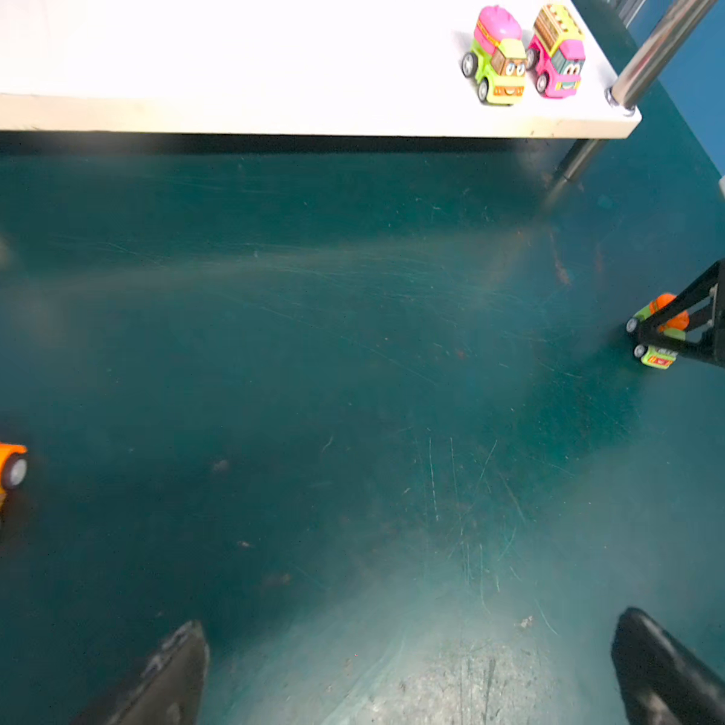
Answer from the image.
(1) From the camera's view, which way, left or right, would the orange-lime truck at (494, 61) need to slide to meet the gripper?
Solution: left
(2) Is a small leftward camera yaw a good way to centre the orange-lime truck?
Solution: no
